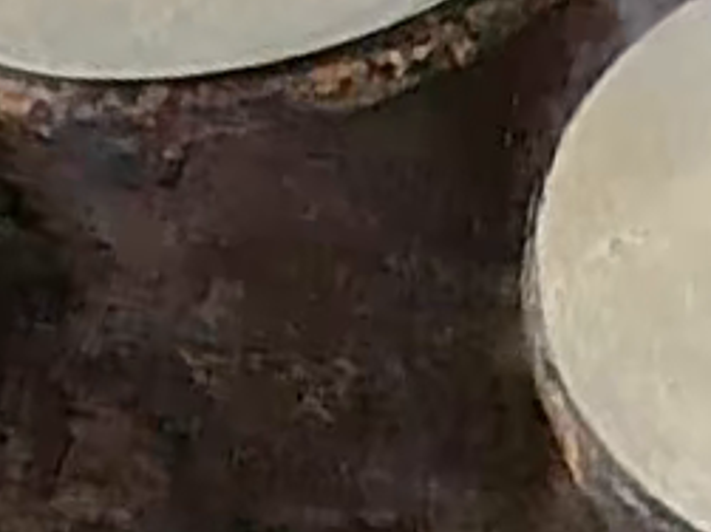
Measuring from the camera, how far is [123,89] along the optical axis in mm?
824

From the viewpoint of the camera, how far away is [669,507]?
567mm

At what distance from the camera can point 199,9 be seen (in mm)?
853

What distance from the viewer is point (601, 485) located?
61.0 cm

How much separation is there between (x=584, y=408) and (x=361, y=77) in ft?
0.833

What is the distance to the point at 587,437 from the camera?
0.616 m

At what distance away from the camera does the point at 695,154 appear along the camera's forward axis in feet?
2.226

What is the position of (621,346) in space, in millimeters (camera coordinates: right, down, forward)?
(99, 31, 626)

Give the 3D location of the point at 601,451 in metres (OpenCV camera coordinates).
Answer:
(0.089, 0.067, 0.607)

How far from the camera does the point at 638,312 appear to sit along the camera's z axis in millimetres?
633

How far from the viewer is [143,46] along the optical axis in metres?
0.846

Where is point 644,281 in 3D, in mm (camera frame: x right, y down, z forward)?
(111, 7, 642)

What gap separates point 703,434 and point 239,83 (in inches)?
12.49

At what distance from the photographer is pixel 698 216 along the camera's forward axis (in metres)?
0.654

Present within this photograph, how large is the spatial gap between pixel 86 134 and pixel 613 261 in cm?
32.9

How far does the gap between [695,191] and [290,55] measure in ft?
0.739
